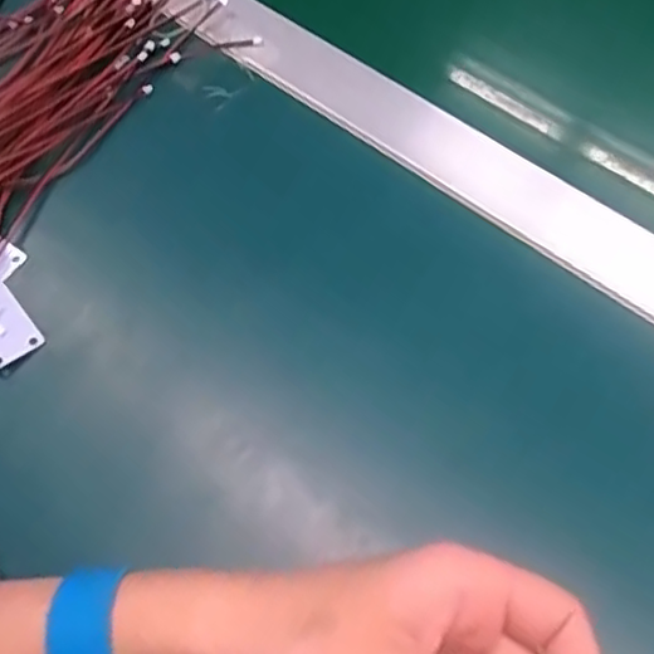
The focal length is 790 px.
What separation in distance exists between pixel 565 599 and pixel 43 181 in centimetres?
28.9

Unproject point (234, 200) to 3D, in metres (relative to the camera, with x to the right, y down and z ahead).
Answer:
(-0.046, -0.062, 0.382)

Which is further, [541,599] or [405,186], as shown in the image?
[405,186]

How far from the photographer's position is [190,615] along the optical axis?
0.229 metres

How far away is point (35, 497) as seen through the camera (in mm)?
315

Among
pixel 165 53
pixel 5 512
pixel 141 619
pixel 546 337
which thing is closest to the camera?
pixel 141 619

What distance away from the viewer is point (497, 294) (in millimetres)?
376

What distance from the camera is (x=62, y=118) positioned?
0.386 metres

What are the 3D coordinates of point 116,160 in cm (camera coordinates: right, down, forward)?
(-10.5, -8.3, 38.3)

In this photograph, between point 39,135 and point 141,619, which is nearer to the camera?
point 141,619

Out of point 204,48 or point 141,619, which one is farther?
point 204,48

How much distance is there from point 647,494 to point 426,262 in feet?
0.459

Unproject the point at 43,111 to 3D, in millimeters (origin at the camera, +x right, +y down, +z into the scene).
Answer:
(-143, -109, 385)

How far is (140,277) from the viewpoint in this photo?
35.3cm

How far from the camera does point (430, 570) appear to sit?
0.749 feet

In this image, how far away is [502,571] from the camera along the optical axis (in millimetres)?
235

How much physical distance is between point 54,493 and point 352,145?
0.219m

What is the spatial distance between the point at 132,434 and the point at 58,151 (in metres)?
0.152

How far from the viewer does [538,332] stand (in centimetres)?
37.2

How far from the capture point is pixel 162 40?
0.415m

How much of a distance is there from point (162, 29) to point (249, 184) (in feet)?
0.363

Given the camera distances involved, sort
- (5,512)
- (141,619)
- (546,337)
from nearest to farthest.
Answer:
(141,619)
(5,512)
(546,337)

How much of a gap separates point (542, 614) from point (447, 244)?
0.193m
